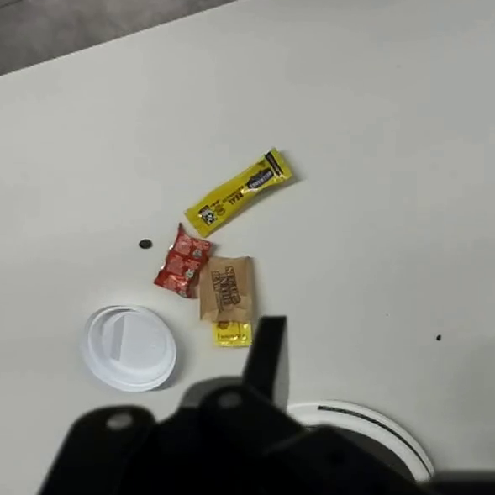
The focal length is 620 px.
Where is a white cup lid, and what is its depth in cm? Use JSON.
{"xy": [135, 349], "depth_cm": 60.6}
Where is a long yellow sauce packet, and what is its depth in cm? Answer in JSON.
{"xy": [240, 194], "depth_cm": 53.5}
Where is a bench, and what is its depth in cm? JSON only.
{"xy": [420, 174], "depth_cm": 52.5}
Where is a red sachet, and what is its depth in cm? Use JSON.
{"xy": [184, 263], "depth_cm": 56.4}
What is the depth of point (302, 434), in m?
0.099
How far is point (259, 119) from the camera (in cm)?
52.2
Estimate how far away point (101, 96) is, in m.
0.530
